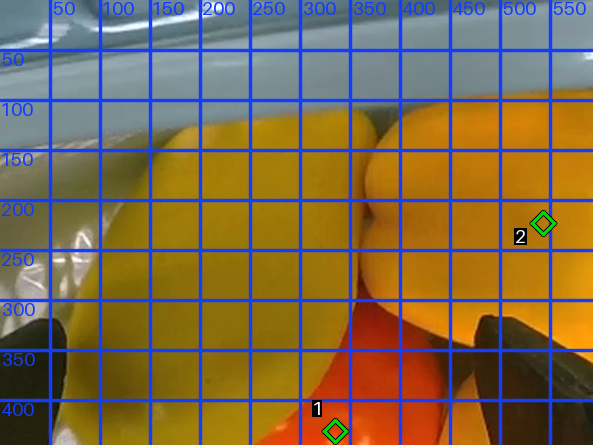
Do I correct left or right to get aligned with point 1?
Right

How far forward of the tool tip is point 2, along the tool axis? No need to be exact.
0.02 m

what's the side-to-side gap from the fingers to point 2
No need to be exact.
Right 0.06 m

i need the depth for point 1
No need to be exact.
0.18 m

